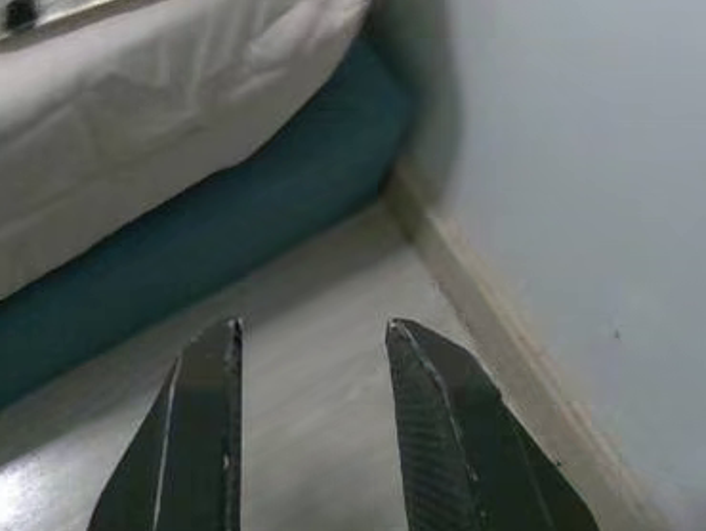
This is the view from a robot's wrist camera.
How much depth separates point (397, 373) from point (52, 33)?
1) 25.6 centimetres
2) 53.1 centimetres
1) 25.6 centimetres
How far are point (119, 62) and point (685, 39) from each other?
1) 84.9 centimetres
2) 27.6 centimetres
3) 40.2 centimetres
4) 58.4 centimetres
2) 27.6 centimetres
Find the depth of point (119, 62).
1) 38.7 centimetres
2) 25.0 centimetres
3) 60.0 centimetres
1) 38.7 centimetres
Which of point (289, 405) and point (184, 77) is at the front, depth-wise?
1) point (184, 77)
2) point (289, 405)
1) point (184, 77)
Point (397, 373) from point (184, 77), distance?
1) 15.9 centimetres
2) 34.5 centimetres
2) 34.5 centimetres
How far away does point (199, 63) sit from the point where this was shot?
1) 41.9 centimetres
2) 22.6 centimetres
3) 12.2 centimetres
1) 41.9 centimetres
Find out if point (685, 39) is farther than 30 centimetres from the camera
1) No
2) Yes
2) Yes
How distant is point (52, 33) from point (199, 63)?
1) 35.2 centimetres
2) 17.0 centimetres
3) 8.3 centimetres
3) 8.3 centimetres
